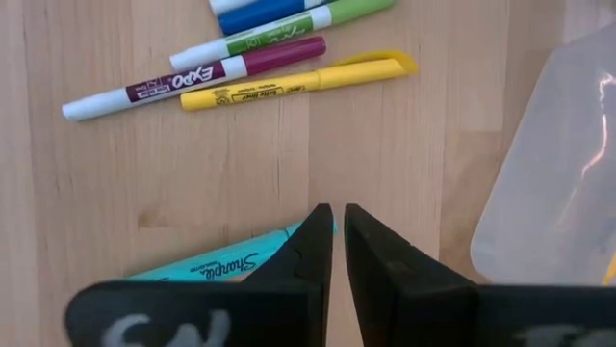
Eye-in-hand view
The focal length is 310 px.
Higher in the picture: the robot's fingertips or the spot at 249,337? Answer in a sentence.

The robot's fingertips are higher in the picture.

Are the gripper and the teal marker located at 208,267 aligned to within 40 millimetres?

nope

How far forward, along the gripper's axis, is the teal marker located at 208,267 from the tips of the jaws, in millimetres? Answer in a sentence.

The forward distance from the fingertips along the tool axis to the teal marker located at 208,267 is 35 millimetres.

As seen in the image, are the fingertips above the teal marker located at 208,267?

Yep.

